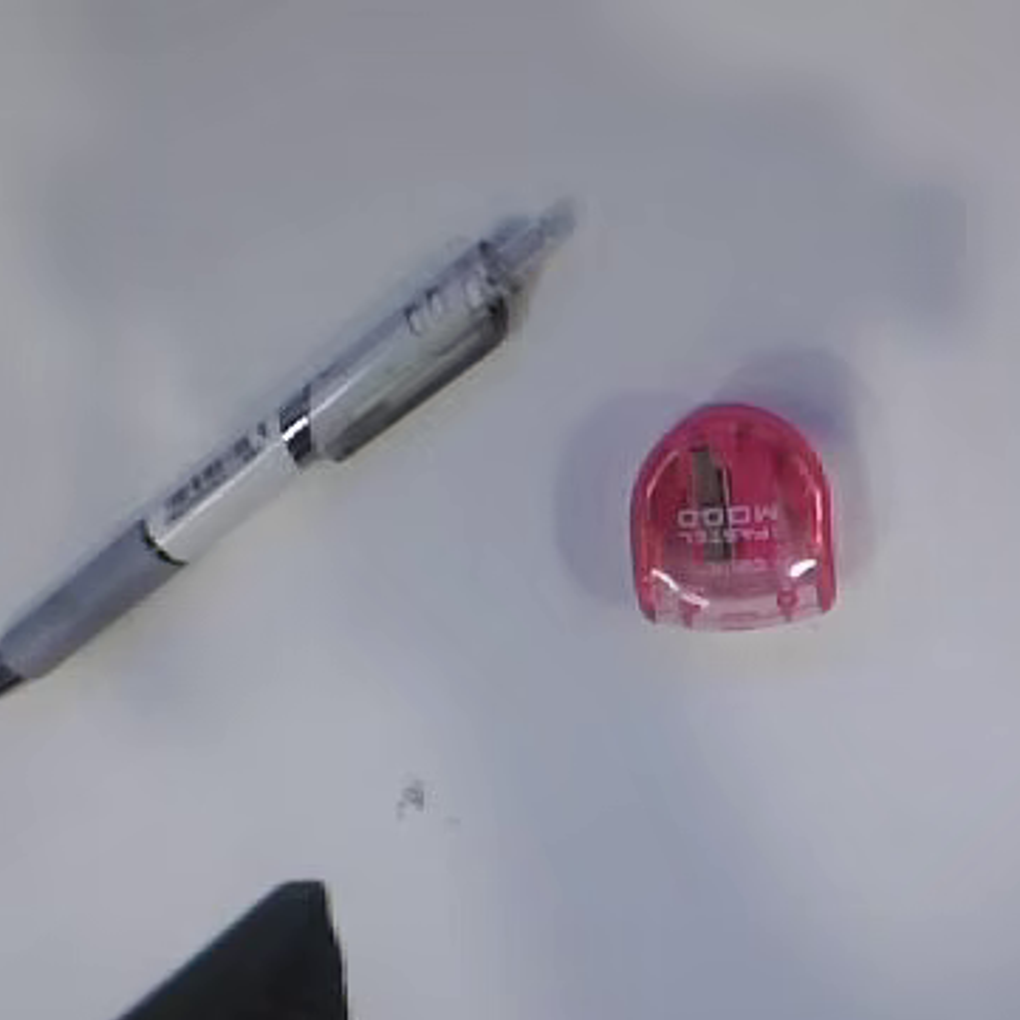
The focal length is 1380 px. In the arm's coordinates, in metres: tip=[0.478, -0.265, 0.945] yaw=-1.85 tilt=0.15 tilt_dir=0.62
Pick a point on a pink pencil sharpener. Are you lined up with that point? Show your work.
Pink pencil sharpener: pixel (730, 521)
Where the gripper would land: (774, 529)
Offset right in the image ≈ -0.008 m
Offset up in the image ≈ 0.002 m
Image right, in the arm's axes = (cos(yaw), sin(yaw)) = (cos(-1.85), sin(-1.85)) = (-0.276, -0.961)
Image up, in the arm's axes = (-sin(yaw), cos(yaw)) = (0.961, -0.276)
Move = offset right × image right + offset up × image up = -0.008 × (-0.276, -0.961) + 0.002 × (0.961, -0.276) = (0.004, 0.007) m
Target = tip + move = (0.478, -0.265) + (0.004, 0.007) = (0.482, -0.258) m
Distance to move = √(0.004² + 0.007²) = 0.008 m
Lined up (within 0.02 m)? 0.008 < 0.02, so yes
